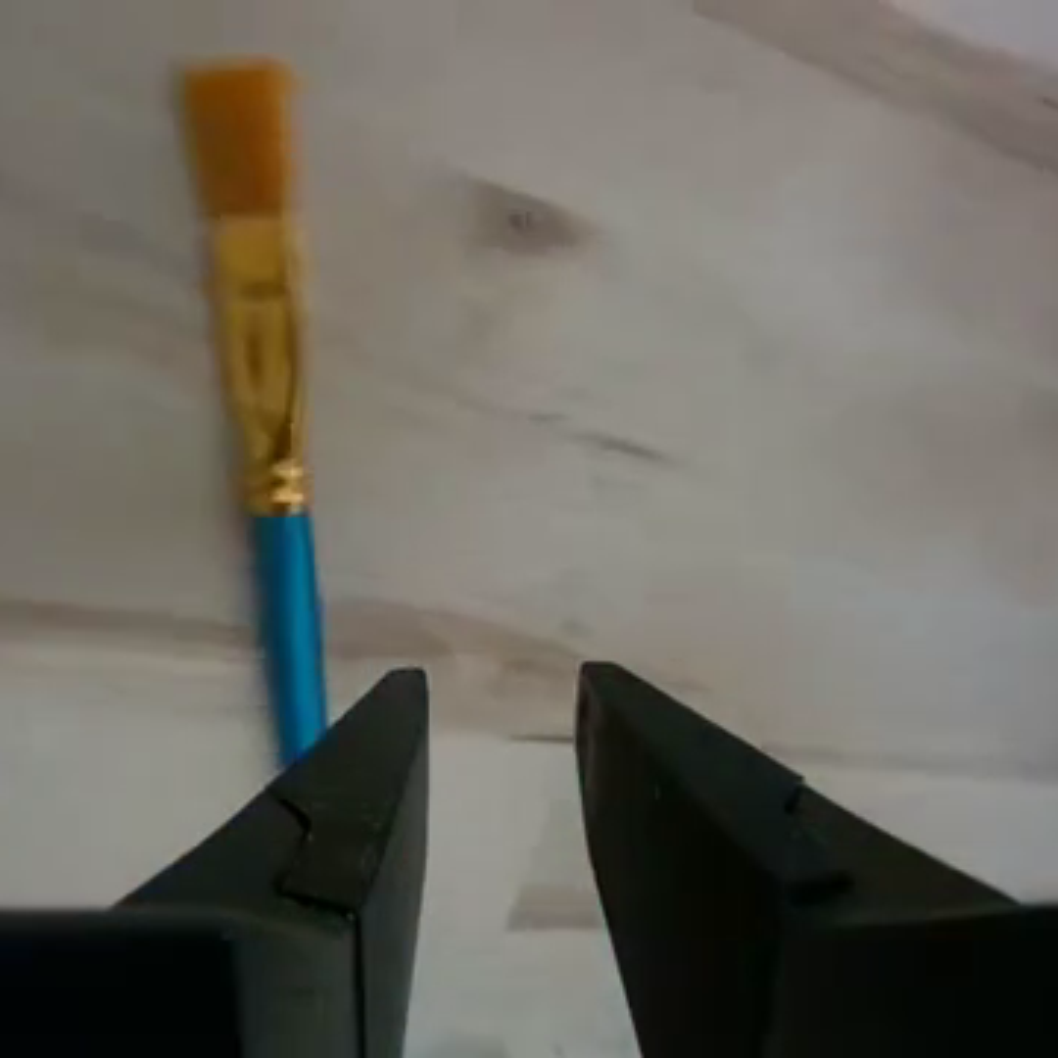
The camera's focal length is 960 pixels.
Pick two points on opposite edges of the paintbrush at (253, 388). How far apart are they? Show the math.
Real size ≈ 9.2 cm
Edge pixels: (234, 63), (272, 705)
Apparent size = √((272 − 234)² + (705 − 63)²) = 643 px
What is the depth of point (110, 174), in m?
0.12
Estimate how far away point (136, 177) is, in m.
0.12
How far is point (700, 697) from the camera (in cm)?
18.6
